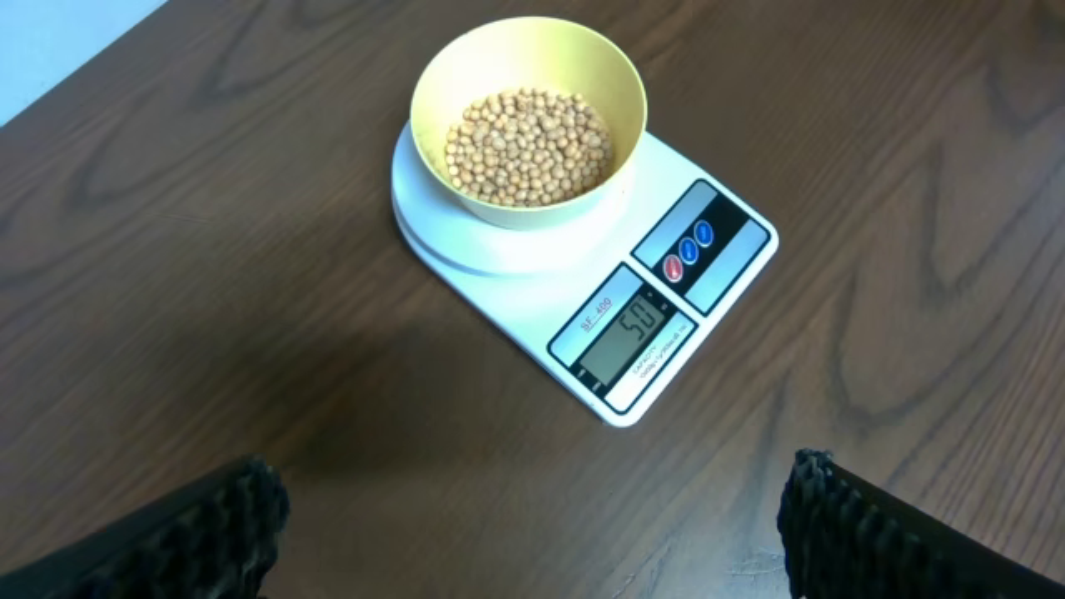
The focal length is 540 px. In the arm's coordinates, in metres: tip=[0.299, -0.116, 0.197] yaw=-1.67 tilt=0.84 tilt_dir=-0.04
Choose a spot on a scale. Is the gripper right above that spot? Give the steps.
Scale: at (574, 292)
Spot straight below the gripper: (558, 509)
Offset right in the picture ≈ 0.011 m
Offset up in the picture ≈ 0.112 m
Picture right, in the arm's axes = (cos(yaw), sin(yaw)) = (cos(-1.67), sin(-1.67)) = (-0.099, -0.995)
Picture up, in the arm's axes = (-sin(yaw), cos(yaw)) = (0.995, -0.099)
Move = offset right * picture right + offset up * picture up = 0.011 * (-0.099, -0.995) + 0.112 * (0.995, -0.099) = (0.110, -0.022) m
Goal = tip + move = (0.299, -0.116) + (0.110, -0.022) = (0.409, -0.138) m
Length of the move = sqrt(0.110^2 + (-0.022)^2) = 0.112 m
Lined up (within 0.02 m)? 0.112 >= 0.02, so no
